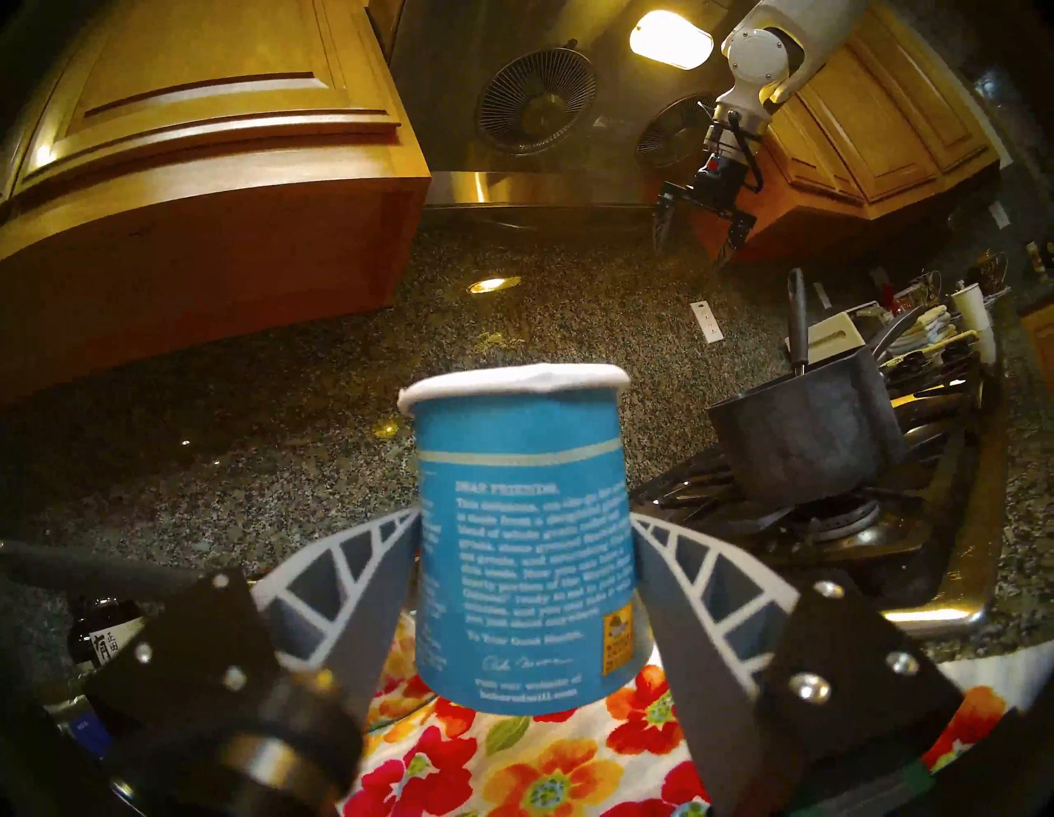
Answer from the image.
What does the cup seen at (524, 541) measure lengthwise? Answer in inches. Format: JSON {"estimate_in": 3.1}
Set the gripper width for the cup seen at (524, 541): how wide is it? Answer in inches. Format: JSON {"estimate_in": 2.1}
